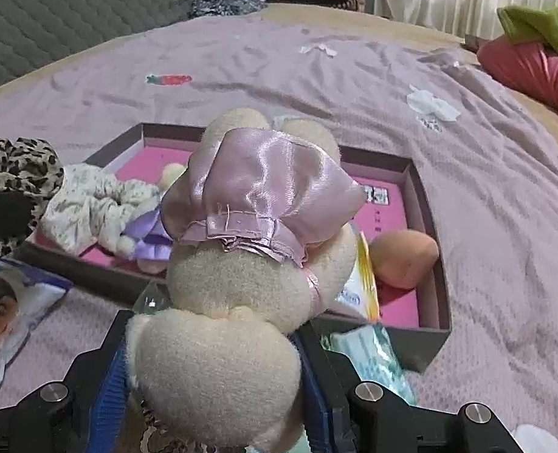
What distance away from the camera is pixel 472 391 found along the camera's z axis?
0.19 metres

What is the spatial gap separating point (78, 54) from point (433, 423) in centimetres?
94.7

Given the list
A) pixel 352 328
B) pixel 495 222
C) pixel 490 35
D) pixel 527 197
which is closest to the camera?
pixel 352 328

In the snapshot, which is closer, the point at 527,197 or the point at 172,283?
the point at 172,283

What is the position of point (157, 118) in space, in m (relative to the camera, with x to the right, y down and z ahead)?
(-0.156, -0.142, 0.459)

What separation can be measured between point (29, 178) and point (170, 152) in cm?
25.6

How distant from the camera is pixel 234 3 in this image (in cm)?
128.3

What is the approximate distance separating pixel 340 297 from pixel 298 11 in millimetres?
1499

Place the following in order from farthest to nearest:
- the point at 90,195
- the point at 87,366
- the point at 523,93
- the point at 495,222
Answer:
the point at 523,93
the point at 495,222
the point at 90,195
the point at 87,366

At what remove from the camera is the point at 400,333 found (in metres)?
0.19

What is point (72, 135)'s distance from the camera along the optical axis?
407mm

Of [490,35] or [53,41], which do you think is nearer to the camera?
[53,41]

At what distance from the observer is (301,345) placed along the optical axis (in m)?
0.10

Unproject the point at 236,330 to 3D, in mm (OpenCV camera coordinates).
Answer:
(-10, 26, 90)

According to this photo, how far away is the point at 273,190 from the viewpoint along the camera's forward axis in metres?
0.10

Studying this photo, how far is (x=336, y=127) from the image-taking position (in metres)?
0.45

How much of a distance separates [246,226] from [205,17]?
3.540 feet

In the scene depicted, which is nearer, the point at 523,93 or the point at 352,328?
the point at 352,328

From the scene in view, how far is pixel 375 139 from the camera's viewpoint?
17.20 inches

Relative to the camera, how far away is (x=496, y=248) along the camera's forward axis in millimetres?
301

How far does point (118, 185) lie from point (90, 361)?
238 mm

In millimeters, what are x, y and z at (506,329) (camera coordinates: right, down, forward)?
(175, 76, 239)
